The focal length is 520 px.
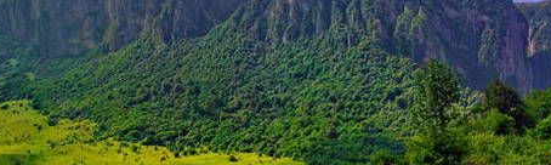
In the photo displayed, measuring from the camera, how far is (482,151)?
166ft

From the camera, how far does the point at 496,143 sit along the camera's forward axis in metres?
54.2

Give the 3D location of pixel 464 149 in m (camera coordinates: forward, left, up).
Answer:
(39.02, -13.31, -4.82)

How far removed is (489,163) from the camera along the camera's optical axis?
44.4 meters

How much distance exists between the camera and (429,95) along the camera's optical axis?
2508 inches

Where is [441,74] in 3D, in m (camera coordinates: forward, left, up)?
(63.78, -19.19, 0.99)

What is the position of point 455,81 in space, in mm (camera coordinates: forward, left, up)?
(65328, -21345, 126)

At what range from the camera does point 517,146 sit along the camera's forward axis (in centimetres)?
5141

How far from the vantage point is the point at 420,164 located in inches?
1536

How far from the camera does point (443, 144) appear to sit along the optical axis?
127 feet

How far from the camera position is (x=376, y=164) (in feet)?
234

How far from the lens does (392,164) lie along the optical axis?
64.4m
